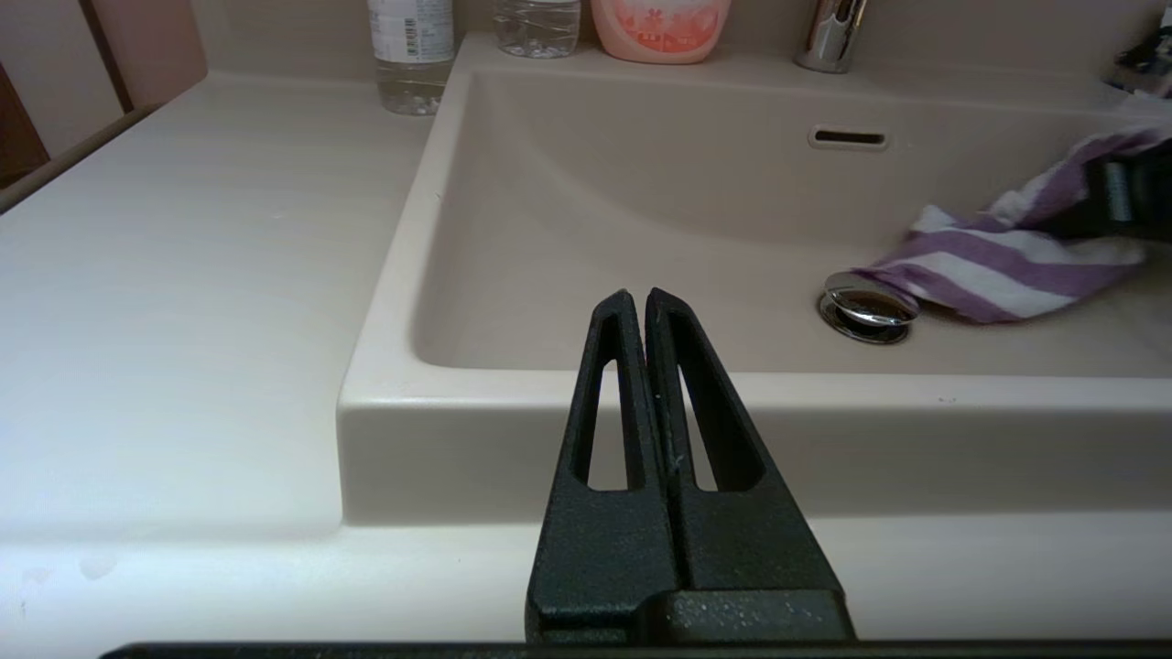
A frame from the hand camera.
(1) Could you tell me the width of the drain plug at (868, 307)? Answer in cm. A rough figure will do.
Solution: About 6 cm
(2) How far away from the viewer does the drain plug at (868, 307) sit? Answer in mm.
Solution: About 413 mm
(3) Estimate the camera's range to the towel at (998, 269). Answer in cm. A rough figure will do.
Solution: About 40 cm
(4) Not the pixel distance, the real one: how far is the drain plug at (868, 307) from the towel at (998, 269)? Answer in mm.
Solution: About 89 mm
